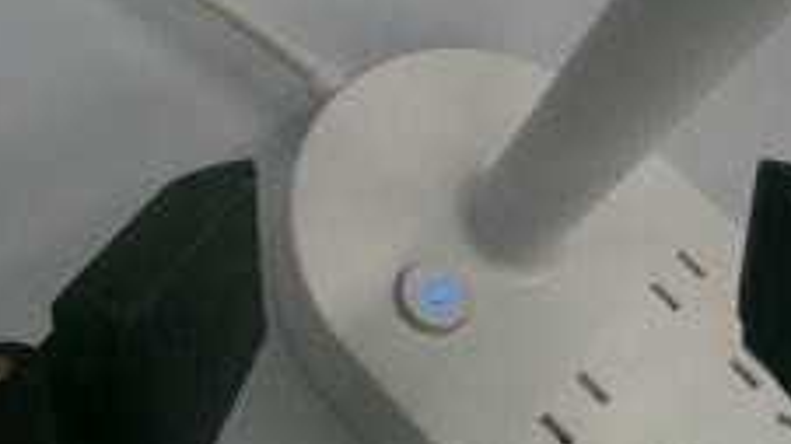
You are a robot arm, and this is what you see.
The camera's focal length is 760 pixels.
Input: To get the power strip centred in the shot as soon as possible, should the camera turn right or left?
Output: right
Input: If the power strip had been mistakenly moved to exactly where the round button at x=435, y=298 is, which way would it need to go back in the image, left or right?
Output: right
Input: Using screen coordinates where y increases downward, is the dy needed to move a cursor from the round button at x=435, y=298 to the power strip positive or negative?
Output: positive
